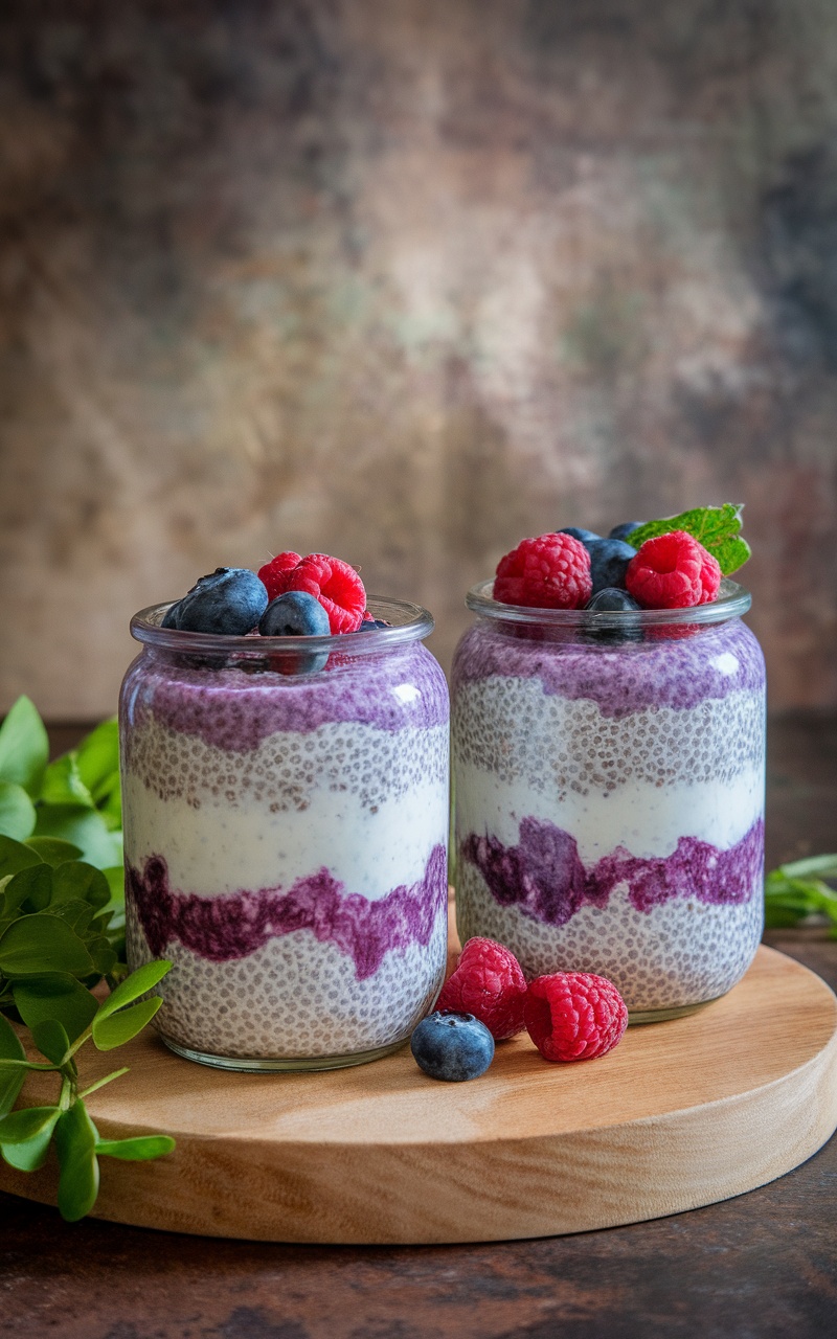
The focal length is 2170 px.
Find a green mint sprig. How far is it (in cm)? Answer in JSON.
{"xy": [704, 531], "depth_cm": 52.4}
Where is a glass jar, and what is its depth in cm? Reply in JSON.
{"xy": [288, 840], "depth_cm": 46.0}
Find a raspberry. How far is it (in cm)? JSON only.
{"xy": [488, 988], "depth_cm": 48.5}
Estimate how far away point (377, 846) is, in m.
0.467
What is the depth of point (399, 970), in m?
0.477
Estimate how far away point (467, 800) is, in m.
0.516
